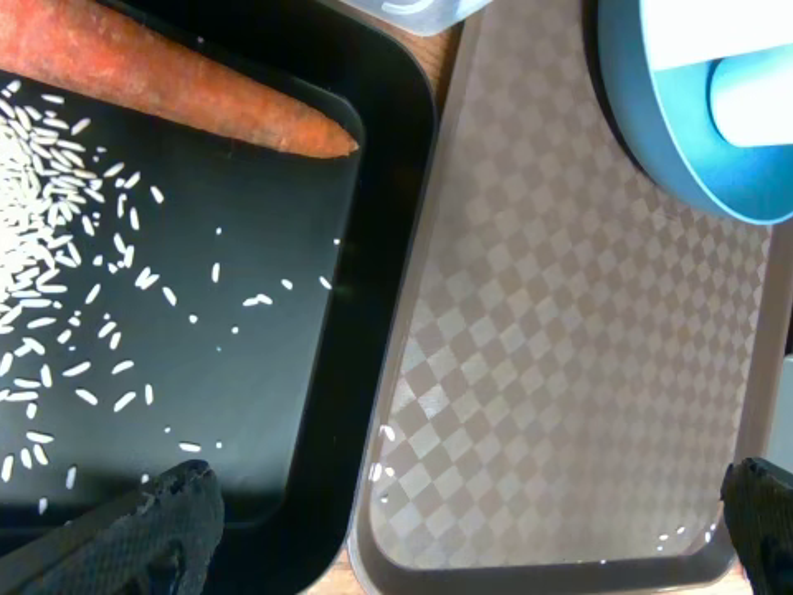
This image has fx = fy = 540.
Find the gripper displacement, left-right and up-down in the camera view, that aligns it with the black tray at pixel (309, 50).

0.054 m to the left; 0.068 m up

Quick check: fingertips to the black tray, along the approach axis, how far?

about 0.129 m

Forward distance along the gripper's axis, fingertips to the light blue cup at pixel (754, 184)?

about 0.254 m

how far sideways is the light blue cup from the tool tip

0.174 m to the right

